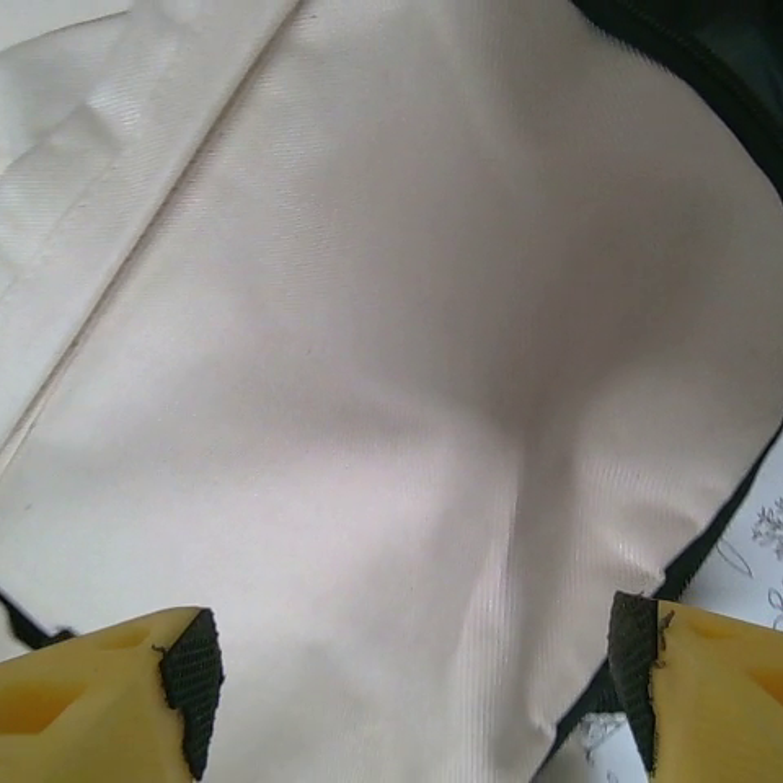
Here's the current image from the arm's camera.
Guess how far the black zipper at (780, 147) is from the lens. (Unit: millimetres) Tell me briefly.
Roughly 138 mm.
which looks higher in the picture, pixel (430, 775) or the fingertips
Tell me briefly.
In the picture, the fingertips appear higher than pixel (430, 775).
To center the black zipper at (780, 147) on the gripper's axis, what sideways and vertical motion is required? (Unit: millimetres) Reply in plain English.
81 mm to the right and 62 mm up to line up with the black zipper at (780, 147).
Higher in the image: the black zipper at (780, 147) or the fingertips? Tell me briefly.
In the image, the black zipper at (780, 147) appears higher than the fingertips.
